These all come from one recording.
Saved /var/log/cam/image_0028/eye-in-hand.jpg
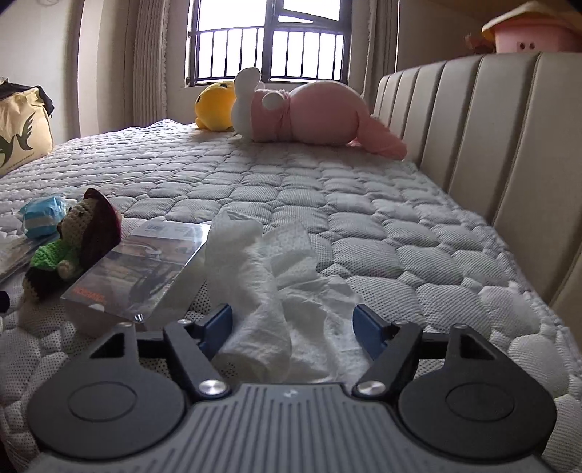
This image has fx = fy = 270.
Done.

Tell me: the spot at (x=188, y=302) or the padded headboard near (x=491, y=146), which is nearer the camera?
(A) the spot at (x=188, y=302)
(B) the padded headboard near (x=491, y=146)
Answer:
A
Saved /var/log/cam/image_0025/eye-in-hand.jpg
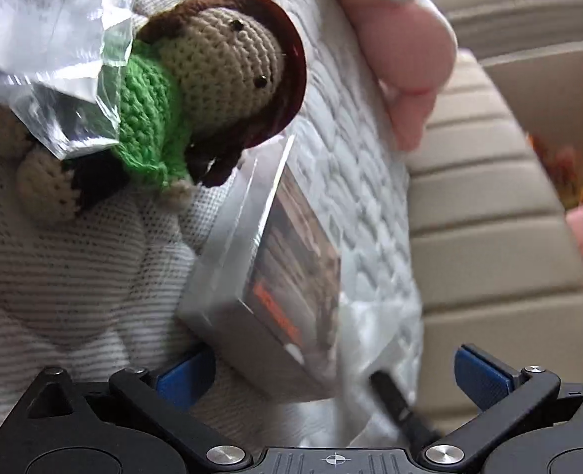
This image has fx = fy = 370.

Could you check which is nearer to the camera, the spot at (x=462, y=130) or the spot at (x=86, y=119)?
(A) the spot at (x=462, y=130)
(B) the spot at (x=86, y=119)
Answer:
B
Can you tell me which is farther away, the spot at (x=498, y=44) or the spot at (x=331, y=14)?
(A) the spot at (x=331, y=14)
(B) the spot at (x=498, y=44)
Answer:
B
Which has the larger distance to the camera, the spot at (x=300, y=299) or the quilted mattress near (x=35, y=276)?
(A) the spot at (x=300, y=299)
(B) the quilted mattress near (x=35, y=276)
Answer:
A
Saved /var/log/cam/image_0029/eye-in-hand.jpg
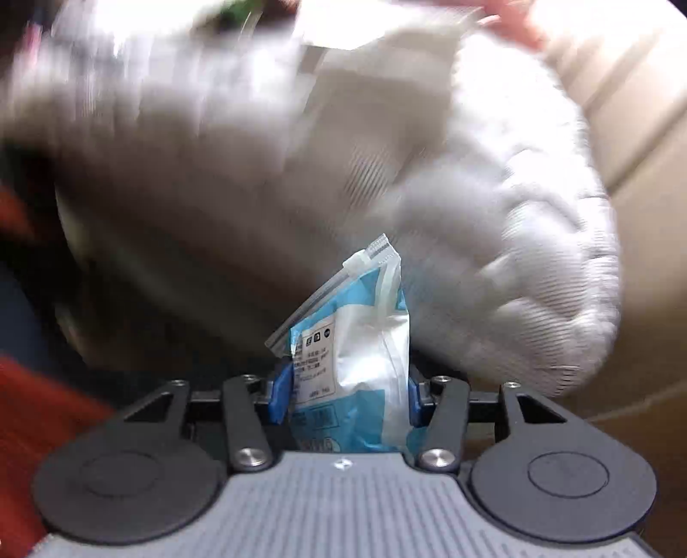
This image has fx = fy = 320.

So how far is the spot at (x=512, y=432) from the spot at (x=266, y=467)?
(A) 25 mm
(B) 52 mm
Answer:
B
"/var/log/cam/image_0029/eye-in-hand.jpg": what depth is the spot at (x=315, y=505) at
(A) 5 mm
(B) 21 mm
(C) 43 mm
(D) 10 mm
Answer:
C
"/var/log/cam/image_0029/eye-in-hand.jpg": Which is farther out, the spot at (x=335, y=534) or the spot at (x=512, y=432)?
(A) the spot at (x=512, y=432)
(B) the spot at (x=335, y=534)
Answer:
A
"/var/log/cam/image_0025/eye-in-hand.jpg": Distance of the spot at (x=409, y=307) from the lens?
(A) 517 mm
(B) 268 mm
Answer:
A
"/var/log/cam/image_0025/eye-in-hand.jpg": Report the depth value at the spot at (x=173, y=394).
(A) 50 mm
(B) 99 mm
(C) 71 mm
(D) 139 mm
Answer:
B
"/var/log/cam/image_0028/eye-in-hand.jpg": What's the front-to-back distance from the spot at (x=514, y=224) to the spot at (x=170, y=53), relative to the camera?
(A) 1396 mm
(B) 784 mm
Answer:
A
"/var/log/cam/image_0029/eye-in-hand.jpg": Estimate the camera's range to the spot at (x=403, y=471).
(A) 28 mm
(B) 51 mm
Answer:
B
